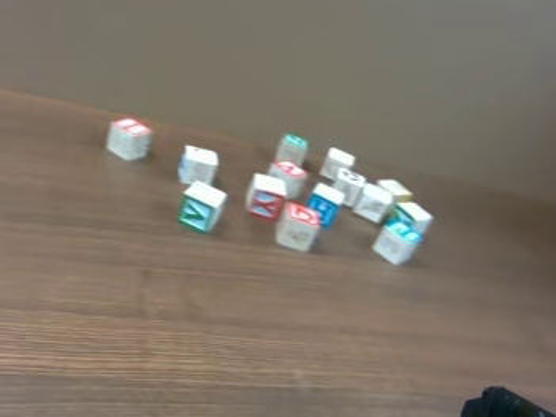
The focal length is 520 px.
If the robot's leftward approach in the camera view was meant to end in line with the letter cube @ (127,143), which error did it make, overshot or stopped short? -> stopped short
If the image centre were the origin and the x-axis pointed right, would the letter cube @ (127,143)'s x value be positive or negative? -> negative
